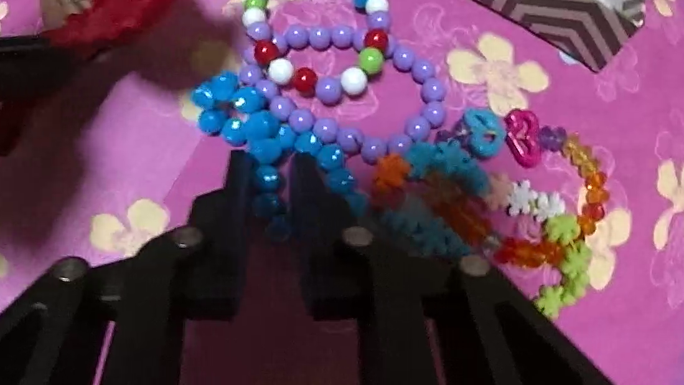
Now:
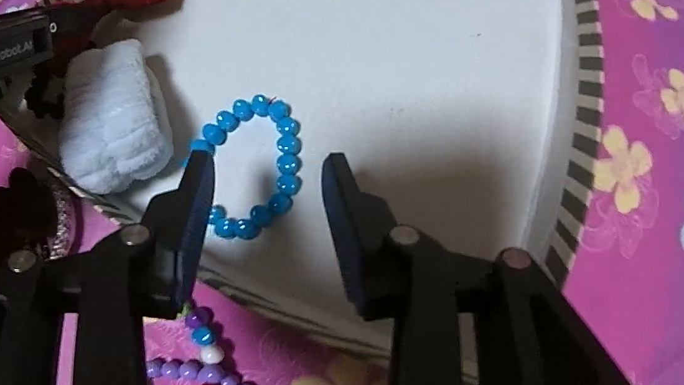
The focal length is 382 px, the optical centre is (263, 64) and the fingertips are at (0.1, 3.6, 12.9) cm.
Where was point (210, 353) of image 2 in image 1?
[376, 2]
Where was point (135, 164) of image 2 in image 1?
out of view
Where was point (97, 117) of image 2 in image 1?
out of view
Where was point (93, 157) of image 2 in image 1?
out of view
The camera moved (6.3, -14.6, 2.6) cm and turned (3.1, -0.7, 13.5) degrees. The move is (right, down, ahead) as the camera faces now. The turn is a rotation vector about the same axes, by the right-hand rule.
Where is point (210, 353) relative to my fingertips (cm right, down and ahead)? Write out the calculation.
In image 1: (376, 2)
Lens distortion: too large to triangulate
Depth by eye ≈ 12.2 cm
Right of the camera ≈ -2.2 cm
Down from the camera ≈ 11.8 cm
Offset = (right, down, depth) − fingertips = (-2.2, 11.8, 12.2) − (0.1, 3.6, 12.9) = (-2.3, 8.2, -0.7) cm
Would the fingertips close on that exact spot? no
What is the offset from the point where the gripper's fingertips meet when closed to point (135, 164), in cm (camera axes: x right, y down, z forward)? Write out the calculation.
In image 1: out of view, so can't triangulate
Depth by eye ≈ 15.3 cm
Right of the camera ≈ -5.5 cm
Down from the camera ≈ 4.3 cm
Offset = (right, down, depth) − fingertips = (-5.5, 4.3, 15.3) − (0.1, 3.6, 12.9) = (-5.6, 0.7, 2.4) cm
Would the fingertips close on that exact spot? no
